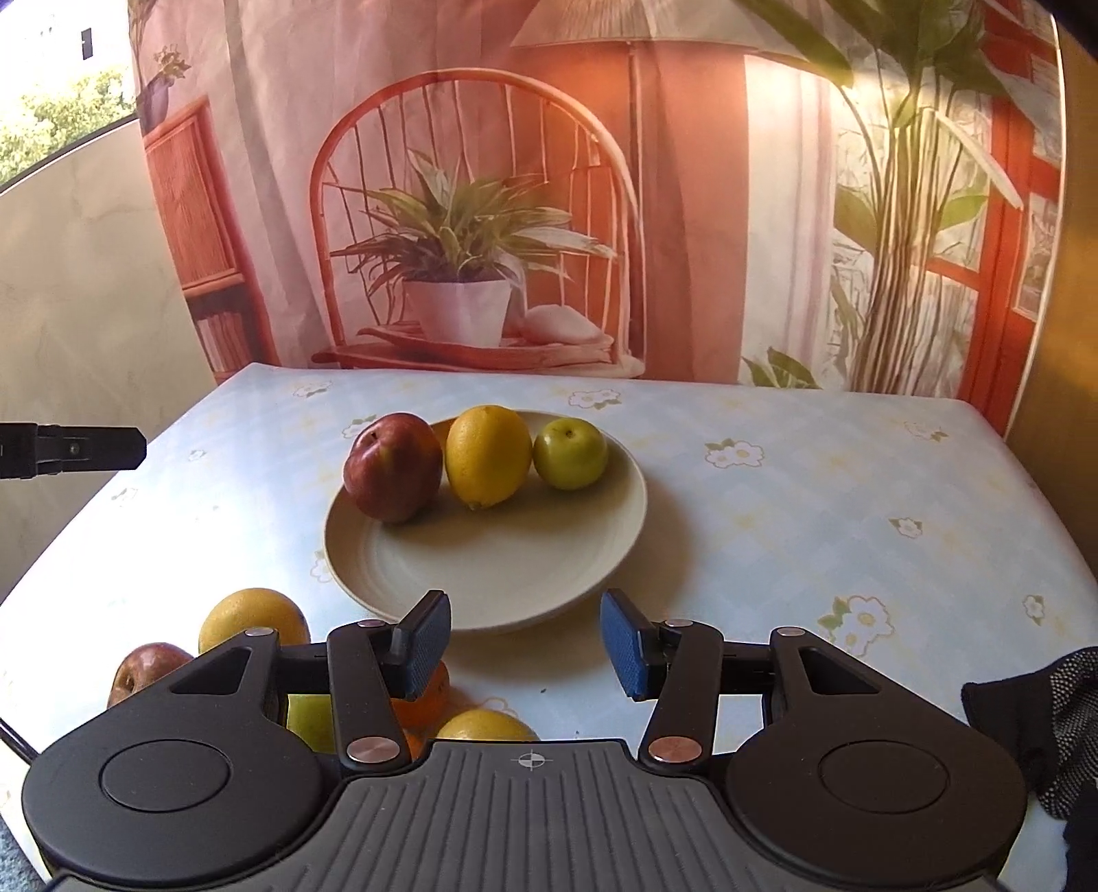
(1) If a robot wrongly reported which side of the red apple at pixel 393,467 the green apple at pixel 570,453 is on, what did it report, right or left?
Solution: left
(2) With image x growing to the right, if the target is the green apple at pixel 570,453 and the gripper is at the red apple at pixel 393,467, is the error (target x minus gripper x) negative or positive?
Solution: positive
